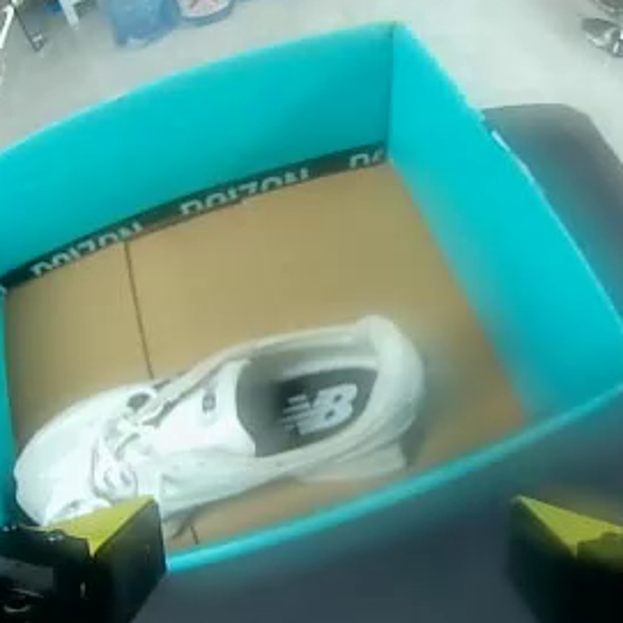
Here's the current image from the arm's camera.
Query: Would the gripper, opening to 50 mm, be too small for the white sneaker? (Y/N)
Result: Y
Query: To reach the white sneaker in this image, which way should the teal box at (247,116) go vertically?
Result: down
